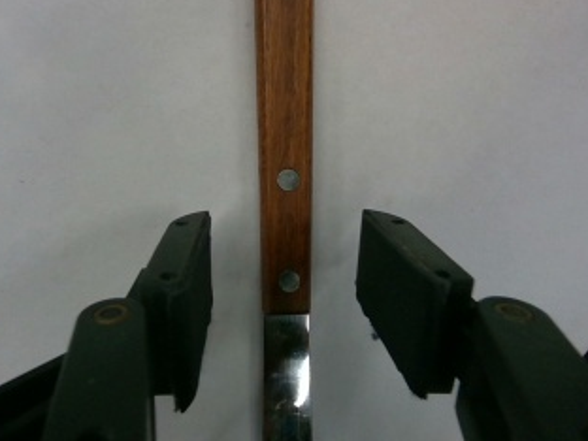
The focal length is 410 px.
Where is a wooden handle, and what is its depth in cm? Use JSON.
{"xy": [293, 259], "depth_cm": 11.0}
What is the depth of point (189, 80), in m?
0.12
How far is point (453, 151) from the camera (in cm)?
12.2
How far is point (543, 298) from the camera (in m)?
0.12
